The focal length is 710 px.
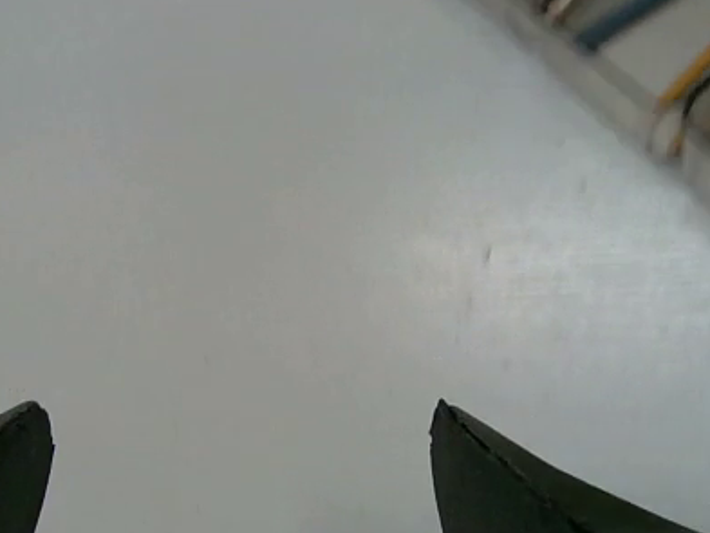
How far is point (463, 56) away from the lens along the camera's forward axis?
0.343 meters

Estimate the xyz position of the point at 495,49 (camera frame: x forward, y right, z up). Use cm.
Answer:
(33.8, 6.2, 9.6)

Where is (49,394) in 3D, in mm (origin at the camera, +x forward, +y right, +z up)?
(409, -186, -78)

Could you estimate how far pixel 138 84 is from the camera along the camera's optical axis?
16.60 inches

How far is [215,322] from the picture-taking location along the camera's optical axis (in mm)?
371

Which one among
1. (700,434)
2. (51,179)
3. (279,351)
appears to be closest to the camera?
(700,434)

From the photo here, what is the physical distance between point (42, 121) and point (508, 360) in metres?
0.331

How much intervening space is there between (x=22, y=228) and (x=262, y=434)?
222 mm

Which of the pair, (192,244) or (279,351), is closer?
(279,351)

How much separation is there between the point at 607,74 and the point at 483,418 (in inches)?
5.98

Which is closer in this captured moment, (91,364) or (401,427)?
(401,427)

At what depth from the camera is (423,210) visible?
0.337 meters

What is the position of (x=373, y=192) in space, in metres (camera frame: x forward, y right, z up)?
(0.349, 0.008, 0.035)

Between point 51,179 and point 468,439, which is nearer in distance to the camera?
point 468,439

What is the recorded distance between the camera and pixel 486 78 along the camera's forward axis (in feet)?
1.105

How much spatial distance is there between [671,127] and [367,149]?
0.130m

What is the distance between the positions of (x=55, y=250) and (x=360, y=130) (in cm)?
20.8

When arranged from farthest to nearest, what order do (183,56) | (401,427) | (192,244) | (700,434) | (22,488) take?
(183,56) → (192,244) → (401,427) → (700,434) → (22,488)

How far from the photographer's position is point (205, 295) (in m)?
0.376

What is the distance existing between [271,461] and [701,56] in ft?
0.828

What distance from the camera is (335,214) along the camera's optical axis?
1.163 feet

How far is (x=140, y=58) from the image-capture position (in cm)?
42.4

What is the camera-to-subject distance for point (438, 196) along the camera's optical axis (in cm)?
33.6
